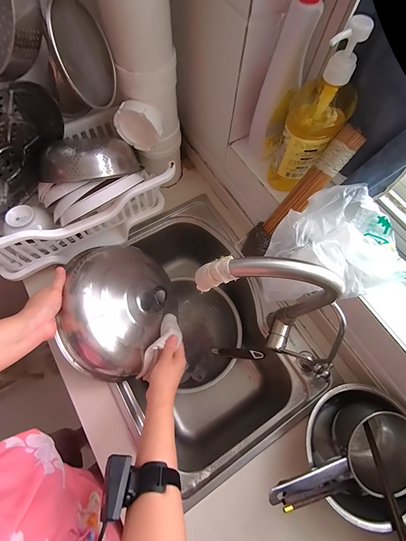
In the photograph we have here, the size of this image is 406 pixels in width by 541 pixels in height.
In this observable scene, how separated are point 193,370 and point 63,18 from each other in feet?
2.416

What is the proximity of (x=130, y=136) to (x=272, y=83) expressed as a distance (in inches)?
11.71

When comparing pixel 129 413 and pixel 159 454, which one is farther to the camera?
pixel 129 413

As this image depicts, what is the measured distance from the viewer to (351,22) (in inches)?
11.70

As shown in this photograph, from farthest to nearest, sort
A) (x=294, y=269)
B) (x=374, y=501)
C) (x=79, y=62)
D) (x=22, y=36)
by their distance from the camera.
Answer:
(x=374, y=501) → (x=79, y=62) → (x=22, y=36) → (x=294, y=269)

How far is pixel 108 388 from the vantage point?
0.537m

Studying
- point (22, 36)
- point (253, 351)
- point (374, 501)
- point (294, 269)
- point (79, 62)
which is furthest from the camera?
point (253, 351)

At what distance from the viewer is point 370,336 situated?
0.705 m

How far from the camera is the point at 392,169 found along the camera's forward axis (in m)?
0.386

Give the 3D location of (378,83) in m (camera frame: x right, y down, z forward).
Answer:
(0.261, -0.278, 0.378)

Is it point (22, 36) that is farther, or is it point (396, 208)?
point (396, 208)

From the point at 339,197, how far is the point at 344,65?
17.2 centimetres

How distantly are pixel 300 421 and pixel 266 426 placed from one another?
0.231 feet

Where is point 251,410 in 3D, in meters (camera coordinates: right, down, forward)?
(0.125, 0.363, 0.660)

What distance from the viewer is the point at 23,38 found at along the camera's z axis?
0.315 meters

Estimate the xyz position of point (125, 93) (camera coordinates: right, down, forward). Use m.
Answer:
(-0.145, -0.333, 0.478)

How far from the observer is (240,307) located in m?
0.754

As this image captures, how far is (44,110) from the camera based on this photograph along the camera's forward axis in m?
0.460

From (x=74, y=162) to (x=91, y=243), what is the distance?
0.194m

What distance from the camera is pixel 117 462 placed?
0.366 metres

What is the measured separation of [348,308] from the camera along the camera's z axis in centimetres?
75.7

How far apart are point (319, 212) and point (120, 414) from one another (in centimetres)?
54.0

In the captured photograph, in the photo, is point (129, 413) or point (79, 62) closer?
point (79, 62)
